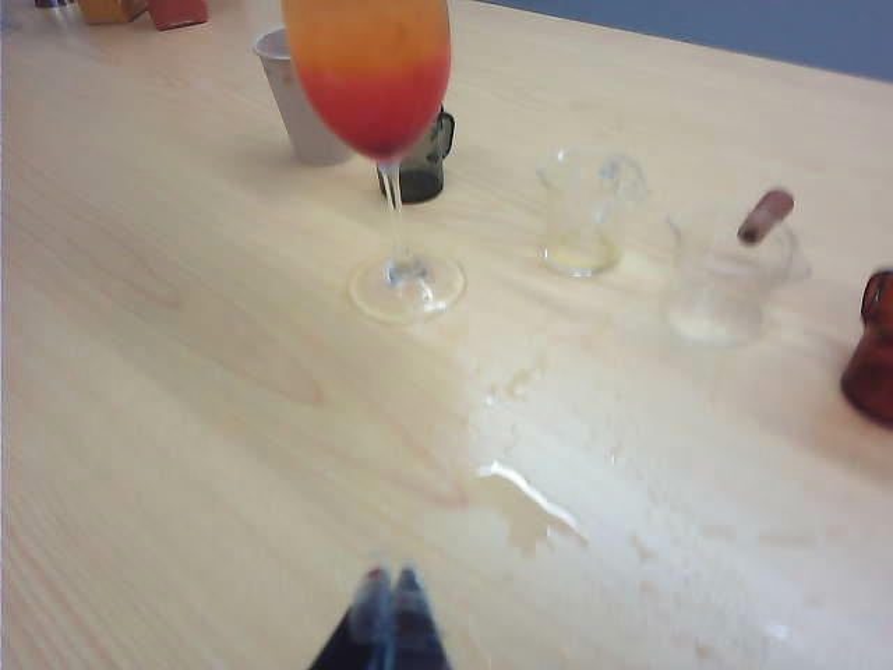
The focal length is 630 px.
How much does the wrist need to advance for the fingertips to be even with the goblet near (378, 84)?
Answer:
236 millimetres in the pointing direction.
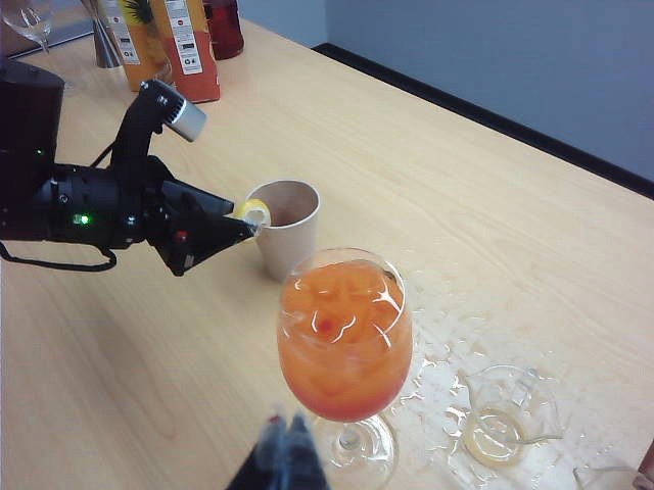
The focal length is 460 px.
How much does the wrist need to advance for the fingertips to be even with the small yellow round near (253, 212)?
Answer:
317 millimetres in the pointing direction.
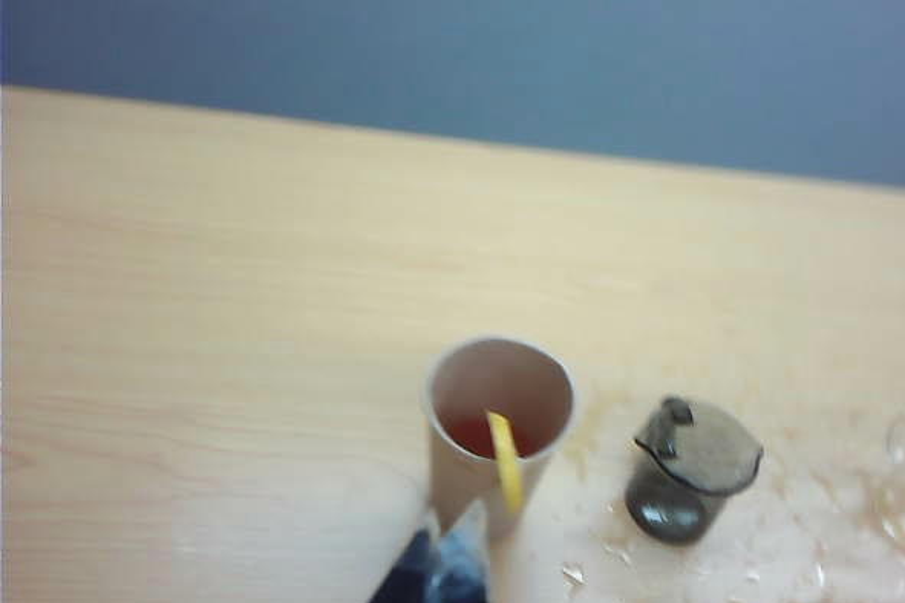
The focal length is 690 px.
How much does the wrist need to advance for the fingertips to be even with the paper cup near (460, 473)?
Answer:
171 millimetres in the pointing direction.
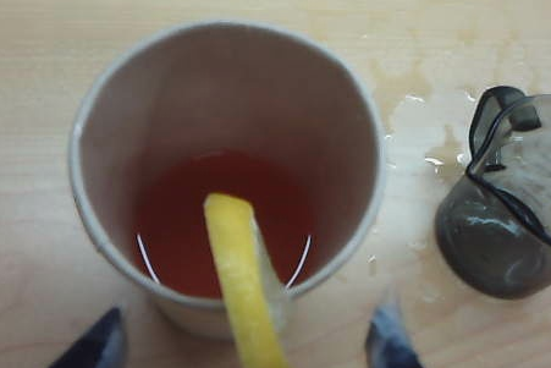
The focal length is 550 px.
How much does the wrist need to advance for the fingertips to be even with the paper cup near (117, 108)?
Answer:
58 millimetres in the pointing direction.
